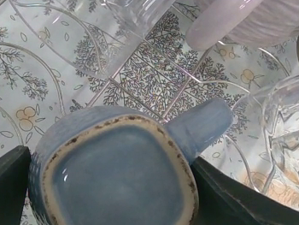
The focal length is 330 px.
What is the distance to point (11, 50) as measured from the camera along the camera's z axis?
9.25 inches

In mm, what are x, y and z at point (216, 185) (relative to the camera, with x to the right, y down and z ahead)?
(21, 23, 108)

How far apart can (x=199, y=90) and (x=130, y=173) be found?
189mm

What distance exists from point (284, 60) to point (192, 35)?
15.8cm

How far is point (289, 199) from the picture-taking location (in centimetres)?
28.4

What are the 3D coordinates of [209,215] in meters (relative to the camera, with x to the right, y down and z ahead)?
(0.019, 0.033, 0.109)

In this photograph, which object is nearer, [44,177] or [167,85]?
[44,177]

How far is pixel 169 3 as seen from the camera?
0.186m

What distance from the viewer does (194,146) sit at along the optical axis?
0.130 metres

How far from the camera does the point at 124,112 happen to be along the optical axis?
0.366 feet

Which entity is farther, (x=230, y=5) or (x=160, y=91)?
(x=160, y=91)

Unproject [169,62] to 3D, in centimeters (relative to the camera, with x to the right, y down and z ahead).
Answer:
(1.6, -4.1, 28.1)

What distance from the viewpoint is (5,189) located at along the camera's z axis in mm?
106

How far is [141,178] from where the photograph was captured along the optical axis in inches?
4.13

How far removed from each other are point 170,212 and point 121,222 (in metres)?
0.026

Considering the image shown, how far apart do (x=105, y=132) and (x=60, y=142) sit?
0.015 m

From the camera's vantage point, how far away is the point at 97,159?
0.103 metres

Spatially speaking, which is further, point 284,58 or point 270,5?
point 284,58

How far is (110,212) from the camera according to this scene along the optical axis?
0.328ft

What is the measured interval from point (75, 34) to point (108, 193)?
18.4 centimetres

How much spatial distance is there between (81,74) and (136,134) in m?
0.154

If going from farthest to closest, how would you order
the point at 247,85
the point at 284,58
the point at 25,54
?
the point at 284,58, the point at 247,85, the point at 25,54

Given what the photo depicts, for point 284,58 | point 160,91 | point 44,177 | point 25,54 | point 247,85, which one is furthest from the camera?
point 284,58
